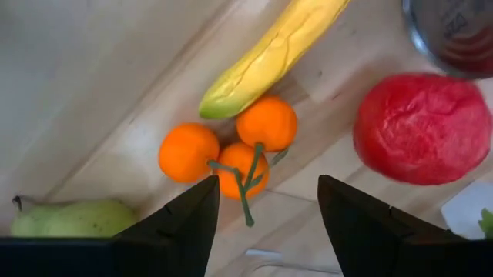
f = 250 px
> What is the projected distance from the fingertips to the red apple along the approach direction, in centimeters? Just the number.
4.2
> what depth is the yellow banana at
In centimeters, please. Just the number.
14.0
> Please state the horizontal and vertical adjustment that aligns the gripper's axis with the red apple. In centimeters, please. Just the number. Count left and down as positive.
[-9.2, -1.4]
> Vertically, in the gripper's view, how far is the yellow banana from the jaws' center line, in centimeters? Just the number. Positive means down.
-5.4
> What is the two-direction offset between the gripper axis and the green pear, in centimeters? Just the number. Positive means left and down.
[+13.5, +5.5]
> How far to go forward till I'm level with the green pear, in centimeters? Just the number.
4.6
